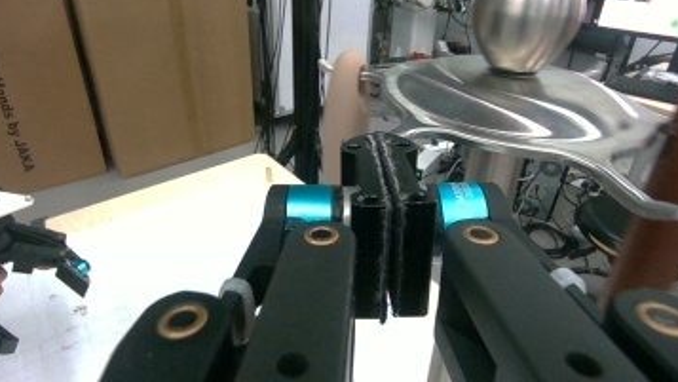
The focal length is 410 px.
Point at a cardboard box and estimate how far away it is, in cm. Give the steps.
Location: (162, 23)
Opposite edges: (91, 77), (250, 61)
Apparent size = √((250 − 91)² + (77 − 61)²) = 160 px
Actual size ≈ 75.5 cm
Distance from the camera = focal length × actual size / apparent size = 410 × 75.5 / 160 = 193.5 cm
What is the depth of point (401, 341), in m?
0.497
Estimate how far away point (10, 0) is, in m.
1.568
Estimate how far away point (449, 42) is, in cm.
356.6
